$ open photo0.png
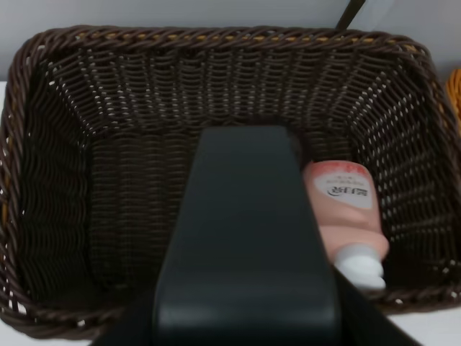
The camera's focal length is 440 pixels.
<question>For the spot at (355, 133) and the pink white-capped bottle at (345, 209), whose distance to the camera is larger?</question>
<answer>The spot at (355, 133)</answer>
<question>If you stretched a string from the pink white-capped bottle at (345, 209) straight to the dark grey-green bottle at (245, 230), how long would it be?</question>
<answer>212 millimetres</answer>
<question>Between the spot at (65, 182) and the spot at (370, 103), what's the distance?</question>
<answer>243 millimetres</answer>
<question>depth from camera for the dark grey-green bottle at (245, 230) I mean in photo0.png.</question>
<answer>95 millimetres</answer>
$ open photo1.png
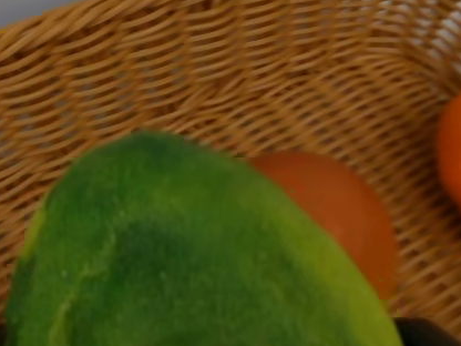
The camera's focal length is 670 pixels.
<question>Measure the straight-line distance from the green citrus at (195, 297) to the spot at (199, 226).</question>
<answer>8 millimetres</answer>
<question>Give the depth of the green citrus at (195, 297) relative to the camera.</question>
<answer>69 millimetres</answer>
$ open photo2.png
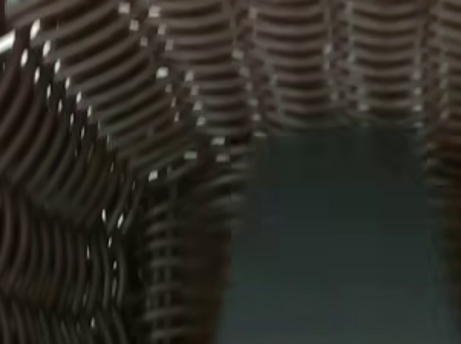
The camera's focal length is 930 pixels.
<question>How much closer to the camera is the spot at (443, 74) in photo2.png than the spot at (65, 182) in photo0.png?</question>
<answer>105 millimetres</answer>
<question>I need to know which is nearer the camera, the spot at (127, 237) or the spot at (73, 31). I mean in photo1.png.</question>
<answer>The spot at (127, 237)</answer>
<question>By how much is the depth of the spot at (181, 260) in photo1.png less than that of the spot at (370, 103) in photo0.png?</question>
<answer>288 millimetres</answer>
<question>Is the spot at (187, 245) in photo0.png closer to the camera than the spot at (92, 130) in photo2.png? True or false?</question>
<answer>True</answer>
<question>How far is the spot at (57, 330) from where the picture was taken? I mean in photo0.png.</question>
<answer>224 millimetres</answer>
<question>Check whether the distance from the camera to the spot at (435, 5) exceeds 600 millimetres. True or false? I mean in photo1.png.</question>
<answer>False</answer>
